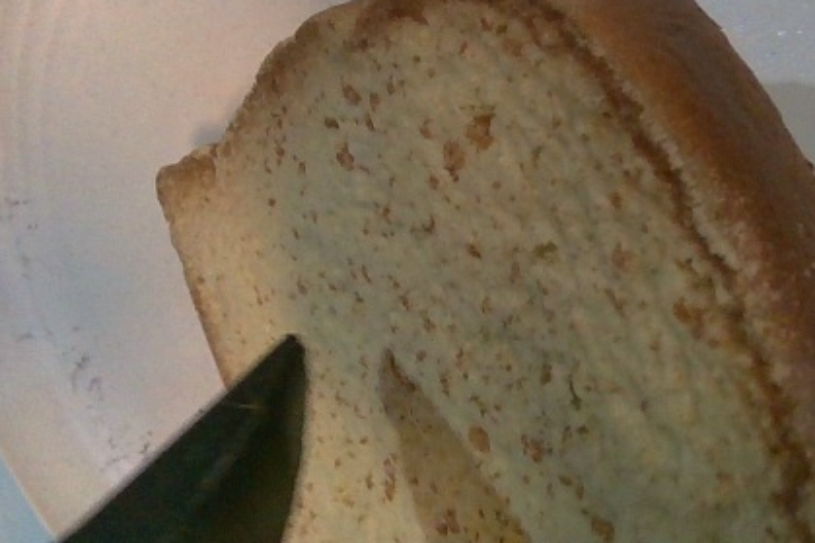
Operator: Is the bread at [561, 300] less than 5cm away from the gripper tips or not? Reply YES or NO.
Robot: YES
